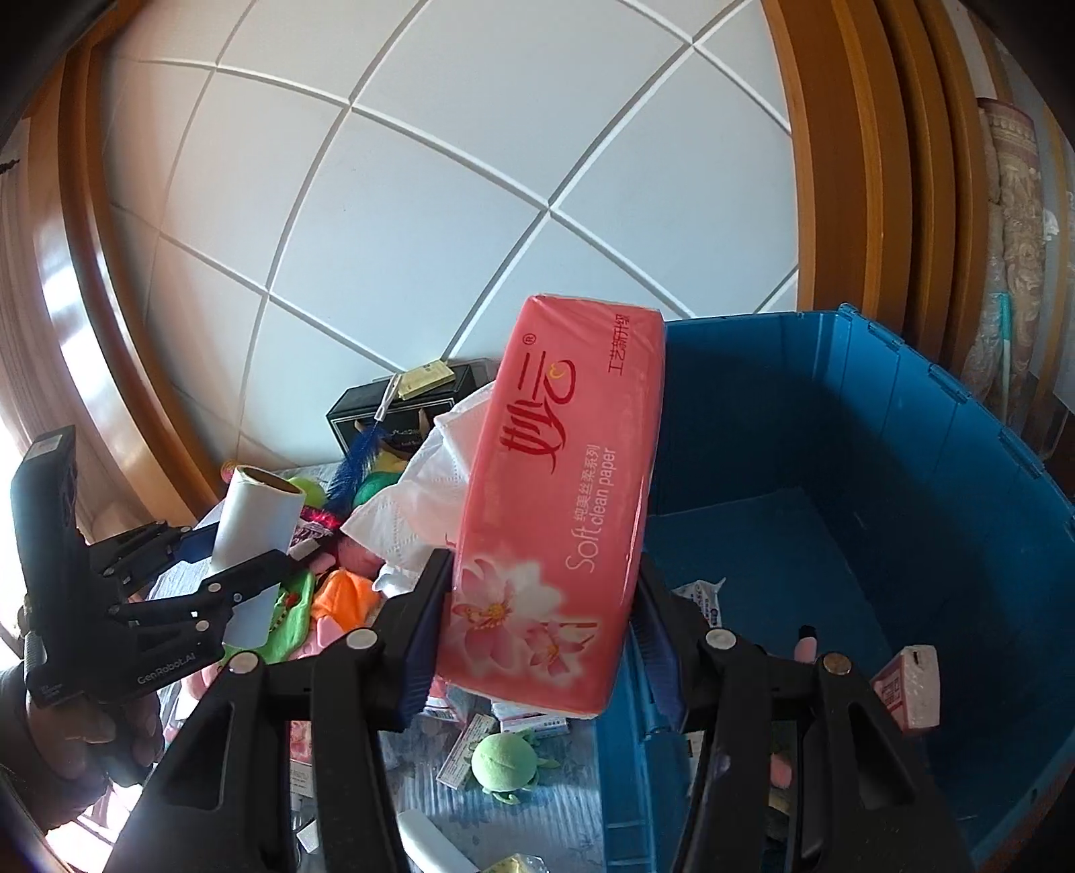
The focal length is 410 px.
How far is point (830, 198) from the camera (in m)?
0.440
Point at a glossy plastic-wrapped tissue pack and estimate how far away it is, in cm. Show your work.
Position in the image: (558, 511)
Edge pixels: (468, 486), (646, 519)
Size in the image = sqrt((646 - 468)**2 + (519 - 486)**2) = 181 px
Actual size ~ 4.6 cm
Distance = focal length * actual size / size in the image = 410 * 4.6 / 181 = 10.4 cm
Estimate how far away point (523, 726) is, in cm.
37.6
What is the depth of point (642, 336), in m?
0.116
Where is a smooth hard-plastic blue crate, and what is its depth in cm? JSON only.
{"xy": [873, 471], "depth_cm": 40.4}
